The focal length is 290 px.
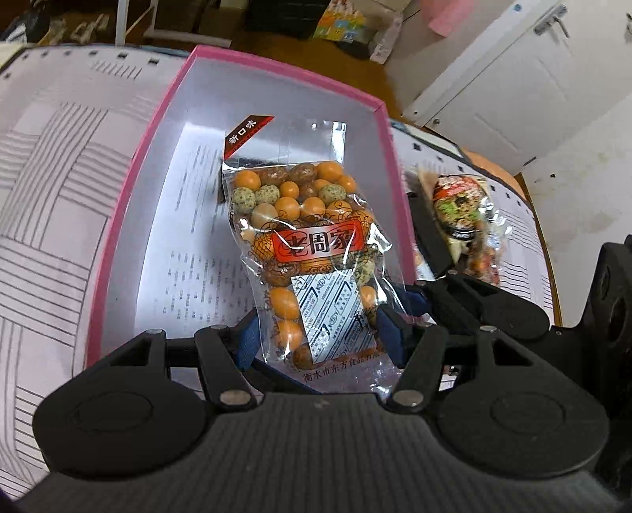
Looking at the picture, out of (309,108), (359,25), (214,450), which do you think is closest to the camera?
(214,450)

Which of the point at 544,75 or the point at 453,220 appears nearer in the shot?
the point at 453,220

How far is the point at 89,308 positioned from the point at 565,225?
1.96 m

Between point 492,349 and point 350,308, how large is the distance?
0.08m

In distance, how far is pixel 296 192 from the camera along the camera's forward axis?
6.43 inches

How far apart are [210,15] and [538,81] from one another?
1.62 m

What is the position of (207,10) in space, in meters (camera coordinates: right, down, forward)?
(-0.554, -1.163, 1.042)

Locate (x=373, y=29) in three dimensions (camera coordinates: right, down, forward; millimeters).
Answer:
(316, -1234, 1354)

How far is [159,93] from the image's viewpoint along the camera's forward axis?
29.1 cm

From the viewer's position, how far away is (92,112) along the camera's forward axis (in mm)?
237

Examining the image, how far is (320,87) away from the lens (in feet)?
0.86

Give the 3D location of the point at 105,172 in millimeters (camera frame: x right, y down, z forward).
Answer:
(-209, -70, 227)

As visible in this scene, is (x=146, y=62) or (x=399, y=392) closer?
(x=399, y=392)

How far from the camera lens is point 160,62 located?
1.021ft

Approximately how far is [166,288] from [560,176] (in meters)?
1.97

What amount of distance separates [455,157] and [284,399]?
0.57m

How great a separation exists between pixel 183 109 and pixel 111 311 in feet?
0.68

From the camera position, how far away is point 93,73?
0.25m

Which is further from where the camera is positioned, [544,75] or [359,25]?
[359,25]

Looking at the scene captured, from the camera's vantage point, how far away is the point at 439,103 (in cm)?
120.9

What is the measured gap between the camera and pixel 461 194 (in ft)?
1.27

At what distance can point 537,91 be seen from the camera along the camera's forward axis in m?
1.01

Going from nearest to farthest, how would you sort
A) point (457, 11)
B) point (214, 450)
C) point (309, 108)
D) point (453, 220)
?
point (214, 450)
point (309, 108)
point (453, 220)
point (457, 11)
